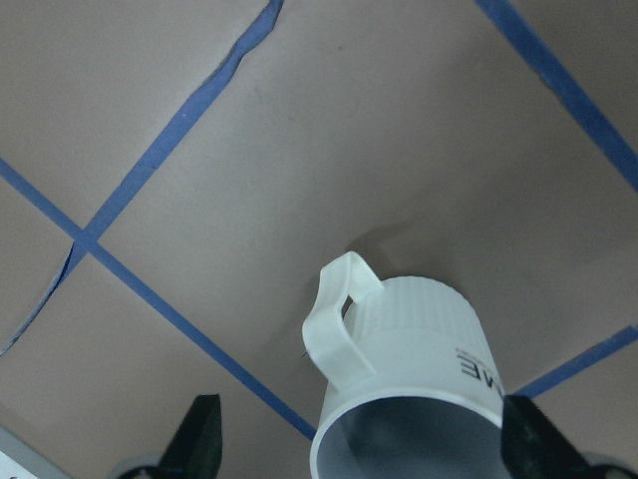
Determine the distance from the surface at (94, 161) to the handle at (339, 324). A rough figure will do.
roughly 17 cm
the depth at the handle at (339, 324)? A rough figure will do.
It's about 17 cm away.
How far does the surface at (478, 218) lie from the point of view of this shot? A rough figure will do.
23 cm.
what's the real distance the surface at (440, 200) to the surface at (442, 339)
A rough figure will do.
Around 8 cm.
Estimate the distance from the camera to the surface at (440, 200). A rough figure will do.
Close to 23 cm.
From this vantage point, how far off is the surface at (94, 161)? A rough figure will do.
That's 25 cm.
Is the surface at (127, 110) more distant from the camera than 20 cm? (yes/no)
Yes.
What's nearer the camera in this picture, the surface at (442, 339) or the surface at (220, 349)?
It looks like the surface at (442, 339) is nearer.
